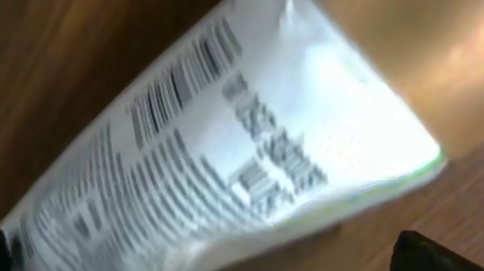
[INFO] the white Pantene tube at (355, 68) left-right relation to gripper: right
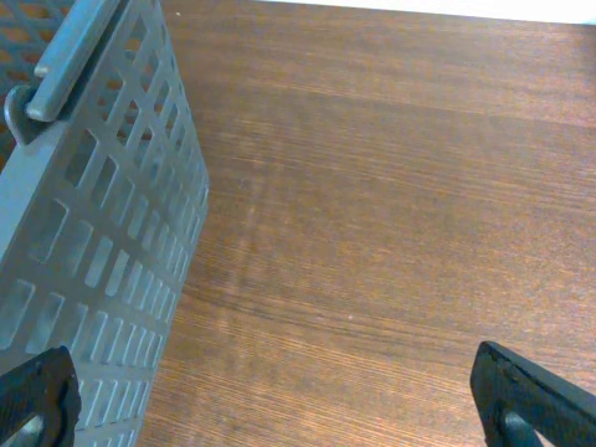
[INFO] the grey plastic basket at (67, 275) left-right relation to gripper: left
